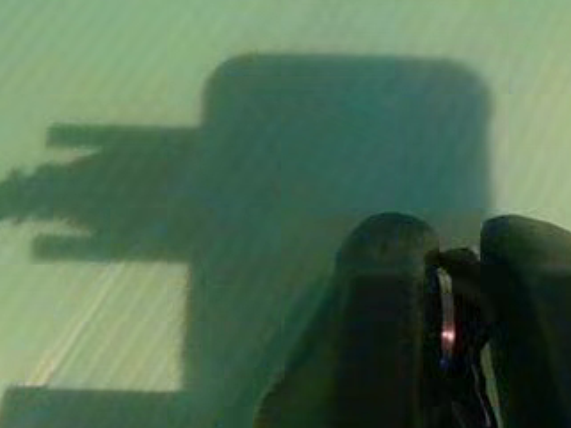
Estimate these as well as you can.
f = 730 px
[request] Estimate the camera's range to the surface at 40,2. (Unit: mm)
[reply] 126mm
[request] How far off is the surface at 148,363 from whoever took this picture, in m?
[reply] 0.108m
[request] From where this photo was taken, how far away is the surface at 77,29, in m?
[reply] 0.124m
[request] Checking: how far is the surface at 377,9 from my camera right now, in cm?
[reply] 12.2cm
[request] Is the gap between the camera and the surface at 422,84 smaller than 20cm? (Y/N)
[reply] Y
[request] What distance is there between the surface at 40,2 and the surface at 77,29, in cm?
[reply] 0.8cm
